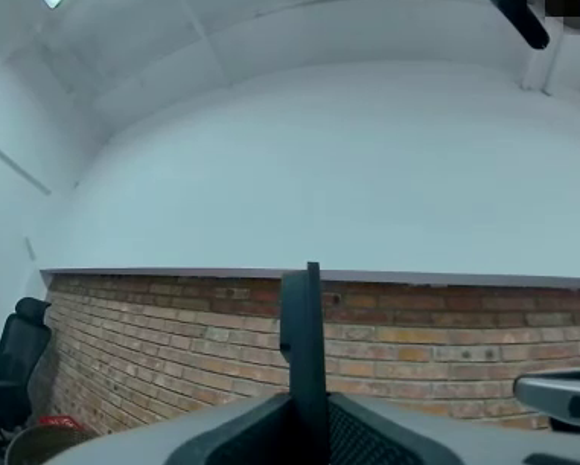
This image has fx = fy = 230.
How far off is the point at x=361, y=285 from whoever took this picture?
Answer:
Roughly 778 millimetres from the viewpoint.
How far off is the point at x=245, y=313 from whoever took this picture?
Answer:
Roughly 846 millimetres from the viewpoint.
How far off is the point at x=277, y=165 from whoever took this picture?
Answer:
Roughly 1043 millimetres from the viewpoint.
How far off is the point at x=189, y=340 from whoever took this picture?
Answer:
Roughly 847 millimetres from the viewpoint.
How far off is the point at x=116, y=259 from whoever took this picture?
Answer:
Roughly 1064 millimetres from the viewpoint.
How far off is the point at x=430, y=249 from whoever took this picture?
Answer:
Roughly 643 millimetres from the viewpoint.
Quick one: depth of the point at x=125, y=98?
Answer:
I'd say 1978 millimetres.
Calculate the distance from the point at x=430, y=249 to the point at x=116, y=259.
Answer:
Just about 1423 millimetres.
